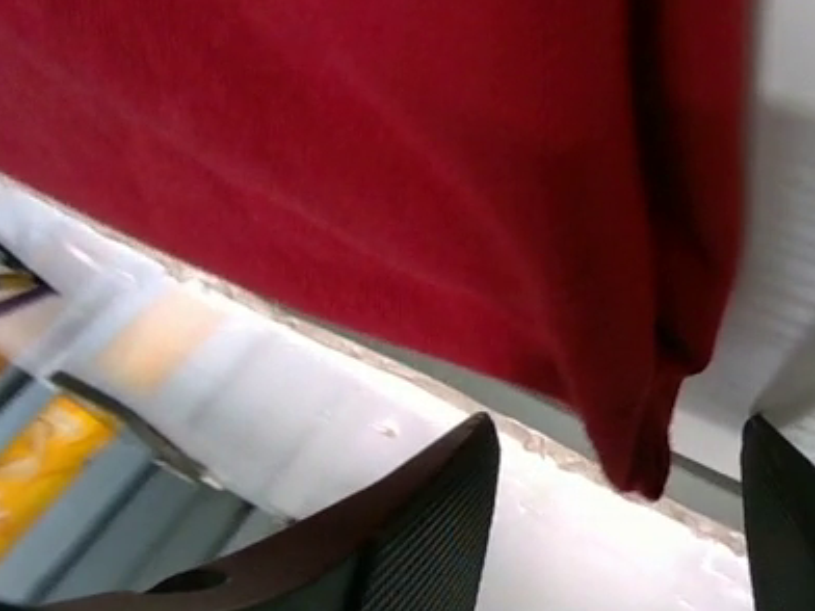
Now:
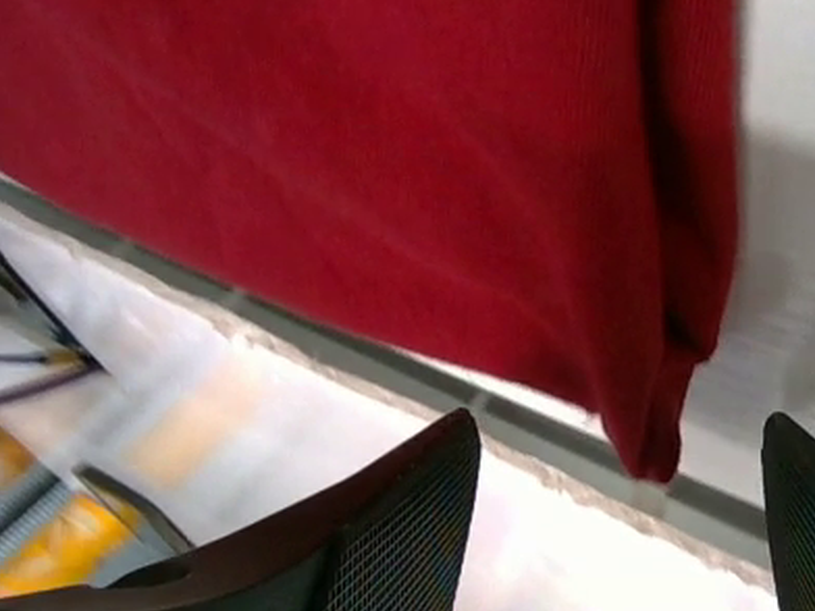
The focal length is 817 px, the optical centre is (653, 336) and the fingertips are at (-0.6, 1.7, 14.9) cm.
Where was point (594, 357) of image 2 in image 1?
[575, 374]
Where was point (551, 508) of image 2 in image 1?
[534, 467]
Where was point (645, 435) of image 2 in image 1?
[633, 453]
